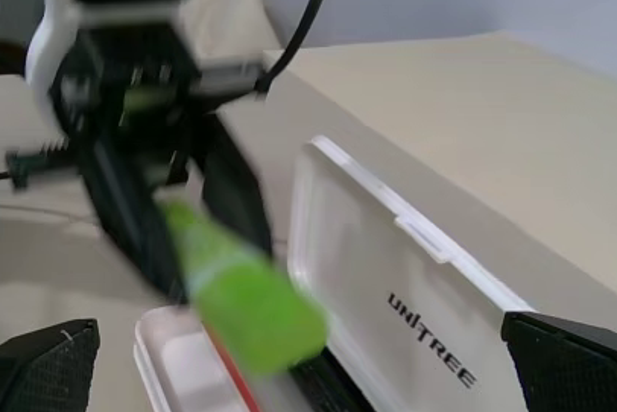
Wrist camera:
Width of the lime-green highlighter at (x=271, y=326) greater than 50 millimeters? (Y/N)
N
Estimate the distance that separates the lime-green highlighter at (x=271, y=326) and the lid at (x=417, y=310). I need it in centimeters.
8.9 centimeters
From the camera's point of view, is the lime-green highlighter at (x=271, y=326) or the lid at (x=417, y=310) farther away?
The lid
